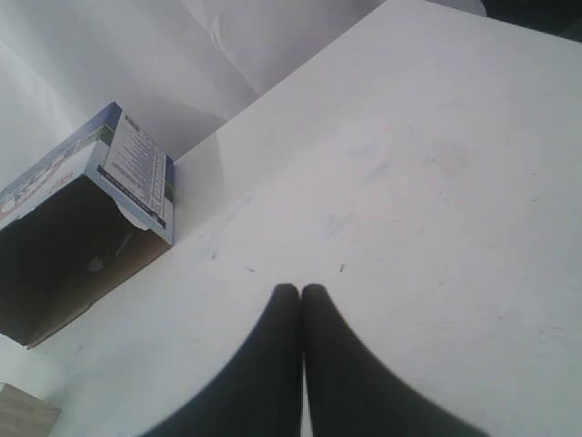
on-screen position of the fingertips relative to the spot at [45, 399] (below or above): above
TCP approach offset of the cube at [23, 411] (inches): 8.4
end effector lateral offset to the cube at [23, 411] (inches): left: 9.3
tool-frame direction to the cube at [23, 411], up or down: down
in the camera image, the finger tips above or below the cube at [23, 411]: above
